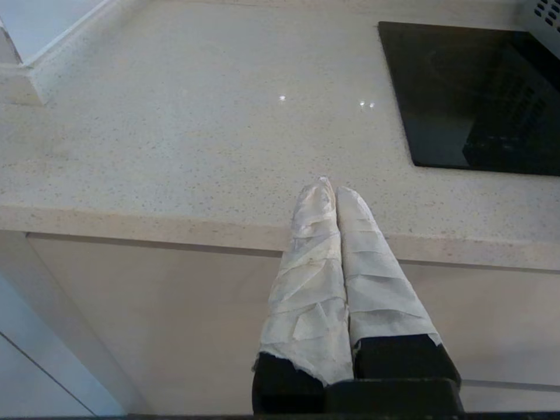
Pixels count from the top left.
Operator: Taking depth into account, what's the distance between pixel column 472, row 366 and pixel column 16, row 147? Round it. Spell it out.
Robot: seventy centimetres
Operator: Check: pixel column 472, row 366 nearer than 30 centimetres to camera? Return a boolean.
Robot: false
Operator: If you stretched a string from pixel column 505, row 115 straight to pixel column 127, row 178, how long would it be? Round it. Spell it out.
Robot: forty-nine centimetres
Operator: Pixel column 127, row 178 closer than pixel column 455, row 103? Return a boolean.
Robot: true
